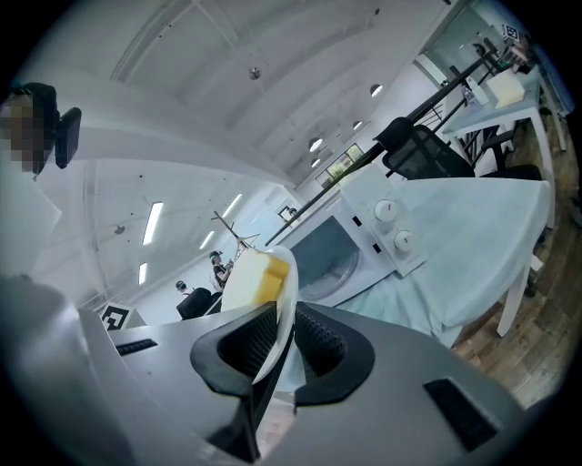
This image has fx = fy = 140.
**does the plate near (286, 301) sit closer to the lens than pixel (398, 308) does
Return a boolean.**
true

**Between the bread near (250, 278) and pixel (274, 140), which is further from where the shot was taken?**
pixel (274, 140)

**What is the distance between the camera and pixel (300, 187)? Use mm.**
5901

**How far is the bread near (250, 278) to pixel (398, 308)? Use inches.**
11.2

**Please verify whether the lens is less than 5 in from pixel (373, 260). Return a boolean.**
false

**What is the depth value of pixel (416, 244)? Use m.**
0.221

